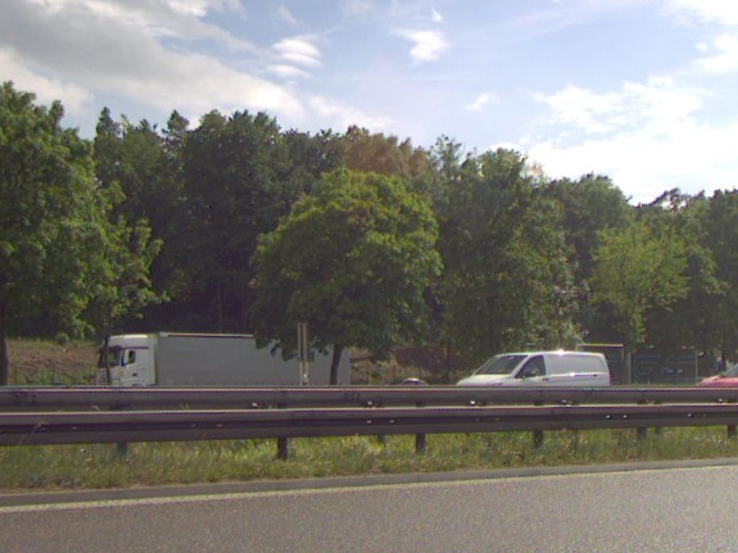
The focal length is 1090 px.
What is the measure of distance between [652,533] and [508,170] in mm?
48139

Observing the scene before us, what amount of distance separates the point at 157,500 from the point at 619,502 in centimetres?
423

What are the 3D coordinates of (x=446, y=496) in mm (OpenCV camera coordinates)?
(661, 1871, 9664)

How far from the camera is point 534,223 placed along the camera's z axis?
187 feet

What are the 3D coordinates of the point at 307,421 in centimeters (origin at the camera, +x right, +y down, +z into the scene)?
(-72, 159, 1231)

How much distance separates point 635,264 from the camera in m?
59.1

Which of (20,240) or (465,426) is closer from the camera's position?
(465,426)

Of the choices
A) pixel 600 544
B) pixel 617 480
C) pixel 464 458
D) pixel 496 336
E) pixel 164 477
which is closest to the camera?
pixel 600 544

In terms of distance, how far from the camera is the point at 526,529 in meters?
8.33

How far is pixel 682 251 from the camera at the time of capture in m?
65.8

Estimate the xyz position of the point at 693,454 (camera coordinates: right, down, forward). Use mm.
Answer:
(4412, 2372, 15479)

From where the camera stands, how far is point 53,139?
36894 millimetres

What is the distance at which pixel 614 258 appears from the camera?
5978 centimetres

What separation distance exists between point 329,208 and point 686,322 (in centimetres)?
3519

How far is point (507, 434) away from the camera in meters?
14.2

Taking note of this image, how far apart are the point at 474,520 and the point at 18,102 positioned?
34217 millimetres

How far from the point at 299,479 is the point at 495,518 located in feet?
11.1

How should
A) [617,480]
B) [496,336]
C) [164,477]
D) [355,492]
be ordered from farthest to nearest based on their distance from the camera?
[496,336] > [617,480] > [164,477] > [355,492]

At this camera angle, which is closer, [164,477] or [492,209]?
[164,477]

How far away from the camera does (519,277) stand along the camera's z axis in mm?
53519

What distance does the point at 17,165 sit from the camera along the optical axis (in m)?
37.2

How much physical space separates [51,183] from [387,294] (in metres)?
16.1

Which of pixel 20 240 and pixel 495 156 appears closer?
pixel 20 240
